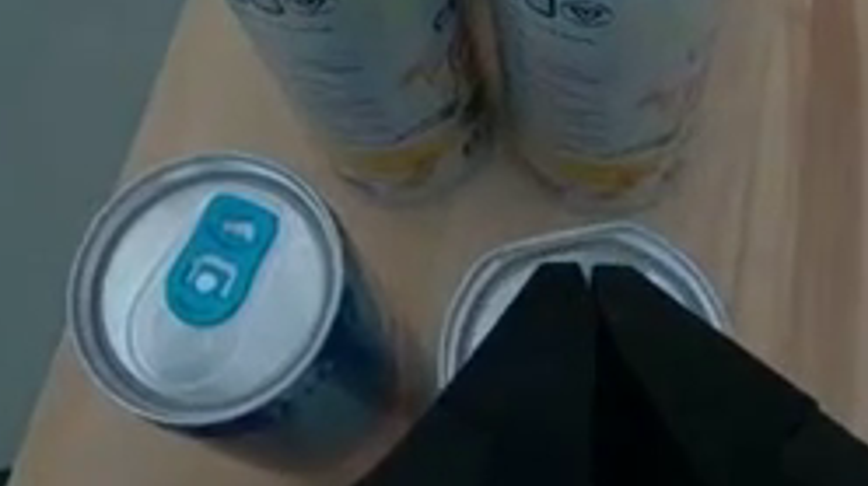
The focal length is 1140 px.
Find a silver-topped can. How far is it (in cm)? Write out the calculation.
Location: (229, 326)
Edge pixels: (101, 382), (356, 260)
Size in the image = √((356 − 101)² + (382 − 260)²) = 283 px
Actual size ≈ 5.1 cm
Distance = focal length × actual size / size in the image = 1140 × 5.1 / 283 = 20.5 cm
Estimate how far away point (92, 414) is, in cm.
33.4
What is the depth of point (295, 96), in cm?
28.3
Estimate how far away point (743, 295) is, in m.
0.485
